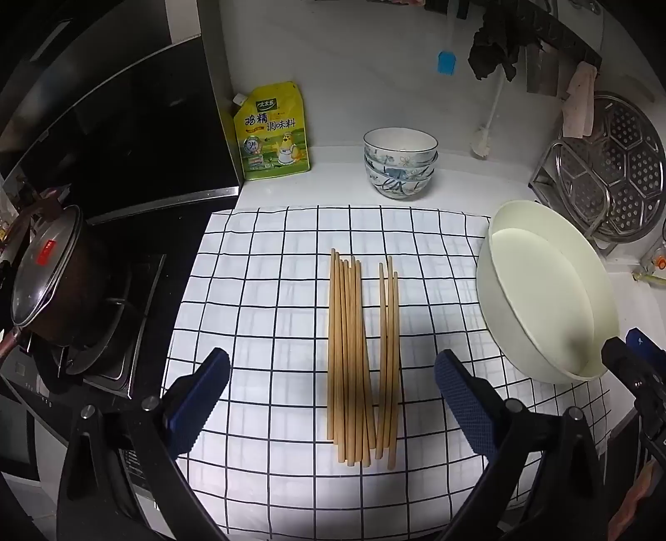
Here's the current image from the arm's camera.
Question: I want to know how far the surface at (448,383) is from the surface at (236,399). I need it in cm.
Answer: 23.2 centimetres.

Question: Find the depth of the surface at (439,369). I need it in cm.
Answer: 10.0 centimetres.

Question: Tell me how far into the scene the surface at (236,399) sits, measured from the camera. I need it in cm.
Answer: 24.1 centimetres.

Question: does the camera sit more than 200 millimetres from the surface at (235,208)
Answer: Yep.

